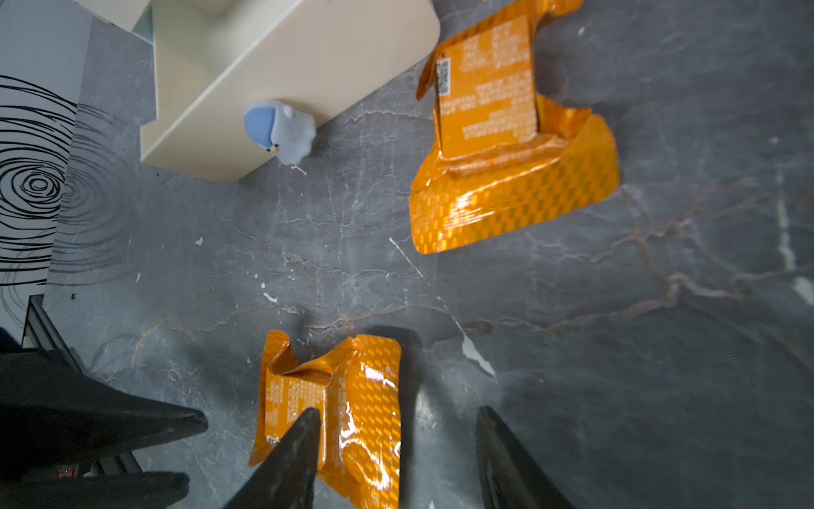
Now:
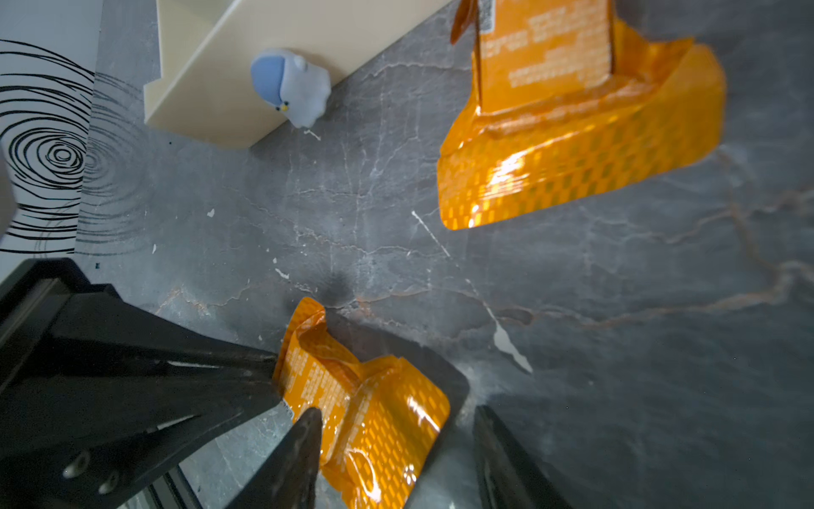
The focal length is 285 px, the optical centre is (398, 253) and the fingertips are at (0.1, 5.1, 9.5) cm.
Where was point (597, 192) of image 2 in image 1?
[535, 222]
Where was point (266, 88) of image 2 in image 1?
[258, 132]
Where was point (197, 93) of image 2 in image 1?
[193, 135]
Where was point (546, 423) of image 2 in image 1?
[508, 419]
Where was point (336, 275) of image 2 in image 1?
[322, 297]
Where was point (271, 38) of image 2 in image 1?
[265, 90]
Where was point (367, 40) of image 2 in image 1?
[347, 91]
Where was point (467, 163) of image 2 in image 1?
[433, 198]
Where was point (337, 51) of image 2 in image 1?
[322, 99]
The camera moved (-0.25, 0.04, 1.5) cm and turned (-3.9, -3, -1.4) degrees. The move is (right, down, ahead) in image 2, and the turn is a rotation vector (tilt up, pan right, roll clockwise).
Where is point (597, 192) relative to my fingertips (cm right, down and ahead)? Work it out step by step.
Match in image 1: (535, 222)
Lens distortion: small
Without the rotation = (535, 222) rotated by (3.9, 3, 1.4) degrees = (556, 205)
Shift in x = 556 - 597 = -41 px
Pixels from centre = 556 - 398 = 158 px
Depth = (focal length * move right - pixels from centre * move ahead) / shift = (285 * (-0.25) - 158 * 1.5) / (-41) = (-71.25 - 237) / (-41) = -308.25 / (-41) = 7.5 cm
Right of the camera = (x - centre x) * depth / focal length = (597 - 398) * 7.5 / 285 = 5.2 cm
Down from the camera = (y - centre y) * depth / focal length = (192 - 253) * 7.5 / 285 = -1.6 cm
Offset = (right, down, depth) - fingertips = (5.2, -1.6, 7.5) - (0.1, 5.1, 9.5) = (5.1, -6.7, -2.0) cm
Would the fingertips close on that exact spot? no
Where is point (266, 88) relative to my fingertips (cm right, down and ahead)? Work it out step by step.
Match in image 1: (258, 132)
Lens distortion: small
Without the rotation = (258, 132) rotated by (3.9, 3, 1.4) degrees = (275, 108)
Shift in y = 108 - 88 = 20 px
Pixels from centre = 108 - 253 = -145 px
Depth = (focal length * move down - pixels from centre * move ahead) / shift = (285 * 0.04 - (-145) * 1.5) / 20 = (11.4 - (-217.5)) / 20 = 228.9 / 20 = 11.4 cm
Right of the camera: about -5.3 cm
Down from the camera: about -6.2 cm
Offset = (right, down, depth) - fingertips = (-5.3, -6.2, 11.4) - (0.1, 5.1, 9.5) = (-5.4, -11.3, 1.9) cm
Would the fingertips close on that exact spot? no
